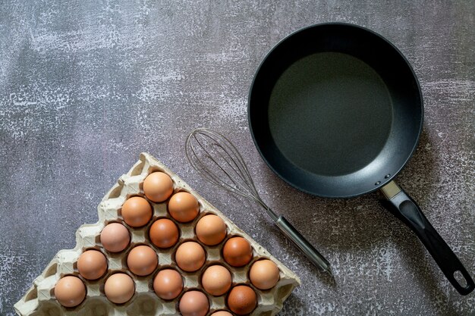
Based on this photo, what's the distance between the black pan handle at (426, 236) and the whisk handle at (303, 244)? From the black pan handle at (426, 236) to the whisk handle at (303, 244) it is 173mm.
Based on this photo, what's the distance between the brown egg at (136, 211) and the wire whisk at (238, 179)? From the brown egg at (136, 211) to the wire whisk at (238, 179) it is 181mm.
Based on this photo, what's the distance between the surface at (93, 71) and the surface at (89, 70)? From the surface at (93, 71) to the surface at (89, 70) it is 6mm.
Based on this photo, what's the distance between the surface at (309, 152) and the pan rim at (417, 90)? From the surface at (309, 152) to the pan rim at (417, 90) it is 180mm.
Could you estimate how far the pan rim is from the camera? The pan rim has a depth from the camera of 966mm.
